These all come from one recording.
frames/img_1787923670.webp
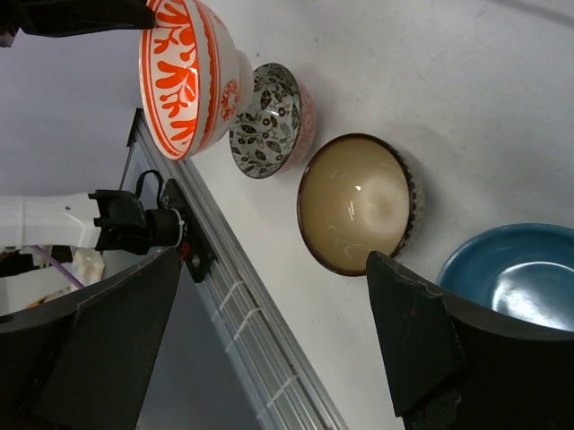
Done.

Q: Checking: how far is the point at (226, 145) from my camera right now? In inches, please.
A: The point at (226, 145) appears at a camera distance of 20.2in.
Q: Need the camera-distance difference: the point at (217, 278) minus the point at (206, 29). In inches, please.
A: The camera's distance to the point at (217, 278) is greater than its distance to the point at (206, 29) by 12.7in.
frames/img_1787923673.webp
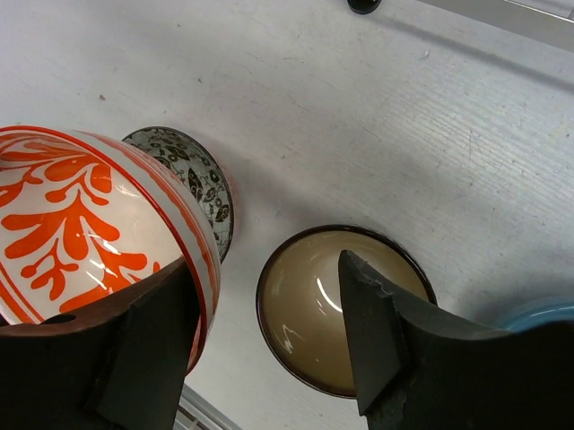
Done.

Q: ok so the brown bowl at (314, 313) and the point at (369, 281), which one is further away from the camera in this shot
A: Of the brown bowl at (314, 313) and the point at (369, 281), the more remote from the camera is the brown bowl at (314, 313).
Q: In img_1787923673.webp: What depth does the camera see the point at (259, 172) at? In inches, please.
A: The point at (259, 172) has a depth from the camera of 11.0in.
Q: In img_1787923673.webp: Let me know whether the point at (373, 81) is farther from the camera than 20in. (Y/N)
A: N
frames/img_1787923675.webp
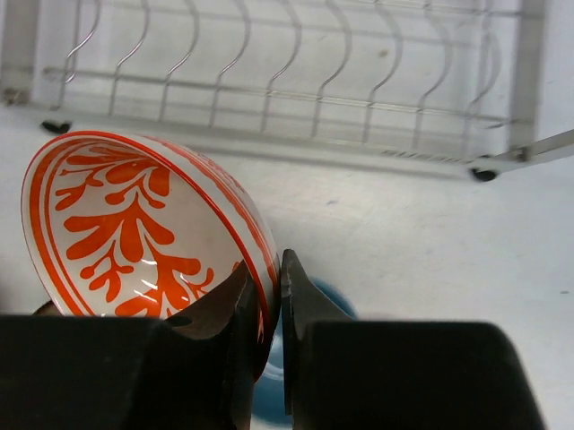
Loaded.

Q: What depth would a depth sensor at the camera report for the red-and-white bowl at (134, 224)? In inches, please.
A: From where the picture was taken, the red-and-white bowl at (134, 224) is about 6.5in away.
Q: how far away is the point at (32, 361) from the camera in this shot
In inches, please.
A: The depth of the point at (32, 361) is 1.3in.
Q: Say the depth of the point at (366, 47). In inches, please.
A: The depth of the point at (366, 47) is 12.3in.
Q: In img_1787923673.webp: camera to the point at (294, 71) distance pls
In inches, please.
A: The z-distance from the camera to the point at (294, 71) is 10.1in.
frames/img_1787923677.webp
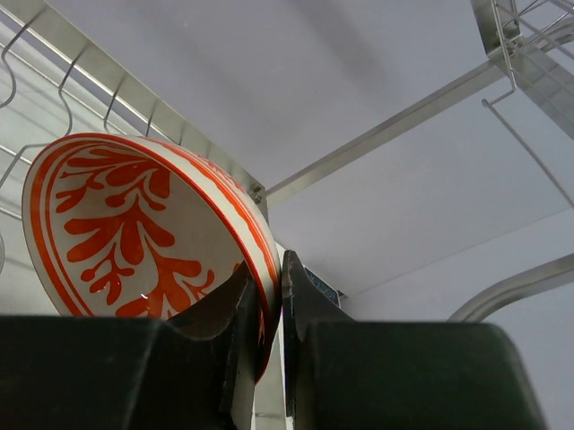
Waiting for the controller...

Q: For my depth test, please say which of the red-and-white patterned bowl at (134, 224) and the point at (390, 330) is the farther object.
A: Depth comparison of the red-and-white patterned bowl at (134, 224) and the point at (390, 330): the farther is the red-and-white patterned bowl at (134, 224).
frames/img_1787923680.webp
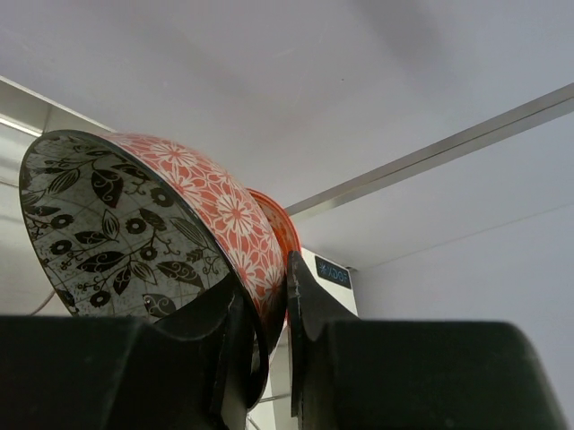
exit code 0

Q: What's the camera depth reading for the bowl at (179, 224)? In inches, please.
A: The camera is separated from the bowl at (179, 224) by 6.6in.
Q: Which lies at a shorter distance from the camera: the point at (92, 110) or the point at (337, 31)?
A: Between the point at (337, 31) and the point at (92, 110), the nearer to the camera turns out to be the point at (337, 31).
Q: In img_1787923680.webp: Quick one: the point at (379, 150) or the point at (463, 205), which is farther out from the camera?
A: Of the point at (463, 205) and the point at (379, 150), the more distant from the viewpoint is the point at (463, 205).
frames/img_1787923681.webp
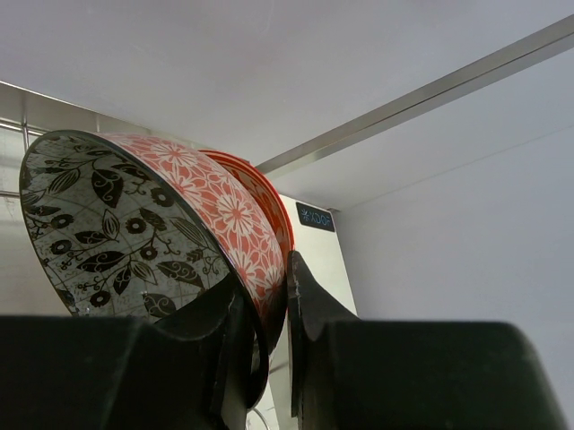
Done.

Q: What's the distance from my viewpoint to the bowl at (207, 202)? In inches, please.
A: The bowl at (207, 202) appears at a camera distance of 3.9in.
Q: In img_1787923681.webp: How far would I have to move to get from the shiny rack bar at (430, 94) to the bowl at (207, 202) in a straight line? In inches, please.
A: The direct distance between the shiny rack bar at (430, 94) and the bowl at (207, 202) works out to 6.8in.
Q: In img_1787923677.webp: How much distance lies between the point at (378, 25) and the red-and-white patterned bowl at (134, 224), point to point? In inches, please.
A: distance from the point at (378, 25) to the red-and-white patterned bowl at (134, 224) is roughly 12.4in
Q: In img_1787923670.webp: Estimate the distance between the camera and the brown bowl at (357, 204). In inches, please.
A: The brown bowl at (357, 204) lies at roughly 13.0in from the camera.
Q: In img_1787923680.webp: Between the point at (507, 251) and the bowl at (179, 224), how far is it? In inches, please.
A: The bowl at (179, 224) and the point at (507, 251) sit about 20.7in from each other.
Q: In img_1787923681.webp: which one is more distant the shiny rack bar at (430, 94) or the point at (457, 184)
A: Of the shiny rack bar at (430, 94) and the point at (457, 184), the one farther from the camera is the point at (457, 184).
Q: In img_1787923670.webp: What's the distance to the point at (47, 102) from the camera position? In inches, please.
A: From where the picture was taken, the point at (47, 102) is about 25.4in away.
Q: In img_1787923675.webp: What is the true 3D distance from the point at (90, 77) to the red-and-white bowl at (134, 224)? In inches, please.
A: As the crow flies, the point at (90, 77) to the red-and-white bowl at (134, 224) is 8.5in.
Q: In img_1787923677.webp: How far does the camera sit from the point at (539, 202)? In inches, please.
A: The point at (539, 202) is at a depth of 21.1in.
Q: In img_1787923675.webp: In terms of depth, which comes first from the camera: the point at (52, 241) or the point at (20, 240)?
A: Between the point at (52, 241) and the point at (20, 240), the one that comes first in depth is the point at (52, 241).
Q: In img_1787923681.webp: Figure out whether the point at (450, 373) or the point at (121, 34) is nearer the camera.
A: Between the point at (121, 34) and the point at (450, 373), the one closer to the camera is the point at (450, 373).
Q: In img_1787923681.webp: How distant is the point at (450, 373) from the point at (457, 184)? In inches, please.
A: The Euclidean distance from the point at (457, 184) to the point at (450, 373) measures 22.1in.
